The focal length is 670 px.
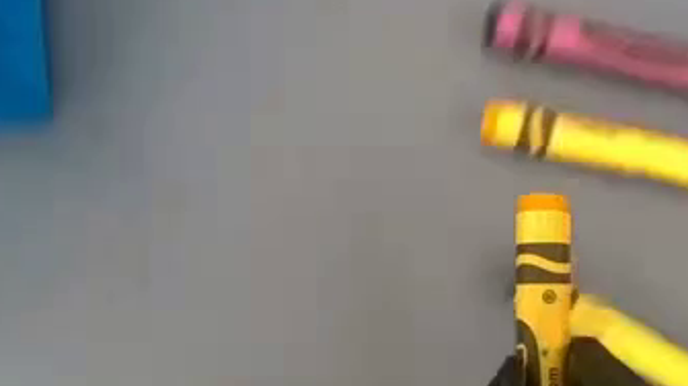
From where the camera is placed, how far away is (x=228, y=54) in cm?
14.8

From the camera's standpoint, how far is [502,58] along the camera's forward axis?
0.459 ft

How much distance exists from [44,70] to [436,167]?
8.0 cm

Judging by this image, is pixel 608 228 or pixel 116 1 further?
pixel 116 1

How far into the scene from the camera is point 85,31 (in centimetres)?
15.4

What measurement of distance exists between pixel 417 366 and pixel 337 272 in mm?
25

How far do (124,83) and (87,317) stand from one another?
1.93 inches

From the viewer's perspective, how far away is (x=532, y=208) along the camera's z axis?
0.337ft

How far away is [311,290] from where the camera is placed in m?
0.138

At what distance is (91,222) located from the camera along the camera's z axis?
0.147m

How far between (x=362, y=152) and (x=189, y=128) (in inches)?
1.43

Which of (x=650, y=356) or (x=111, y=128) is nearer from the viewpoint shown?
(x=650, y=356)

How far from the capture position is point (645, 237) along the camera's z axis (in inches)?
5.11

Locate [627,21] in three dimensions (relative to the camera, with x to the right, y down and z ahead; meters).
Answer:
(0.060, -0.037, 0.137)

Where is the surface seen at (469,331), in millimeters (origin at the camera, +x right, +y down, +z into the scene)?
(26, 28, 132)

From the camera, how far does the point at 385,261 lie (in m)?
0.137

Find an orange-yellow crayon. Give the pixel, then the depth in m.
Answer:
(541, 274), 0.099 m
